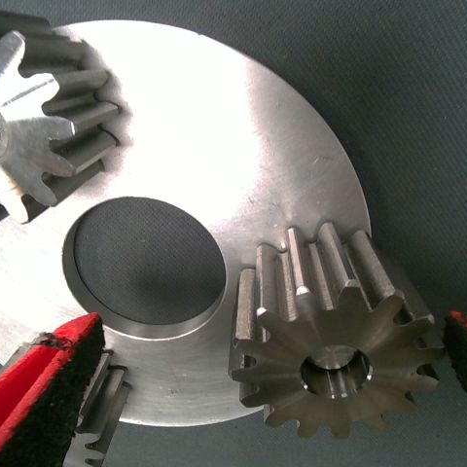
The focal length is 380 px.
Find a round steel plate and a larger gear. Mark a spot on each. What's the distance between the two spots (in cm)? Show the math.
Round steel plate: pixel (248, 126), depth ≈ 9.2 cm
Larger gear: pixel (336, 341), depth ≈ 8.2 cm
Difference across the image ≈ 5.3 cm
Depth difference = 9.2 - 8.2 = 1.0 cm
Distance = sqrt(difference across the image^2 + depth difference^2) = sqrt(5.3^2 + 1.0^2) = 5.4 cm
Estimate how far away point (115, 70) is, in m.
0.087
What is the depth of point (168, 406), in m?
0.135
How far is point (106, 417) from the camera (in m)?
0.112
